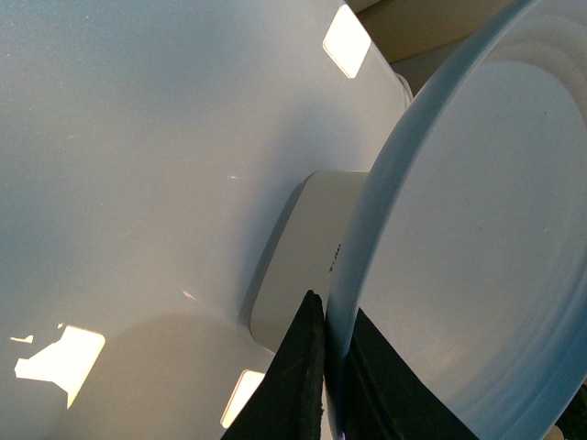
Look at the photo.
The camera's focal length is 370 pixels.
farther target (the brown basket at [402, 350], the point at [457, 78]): Not in the image.
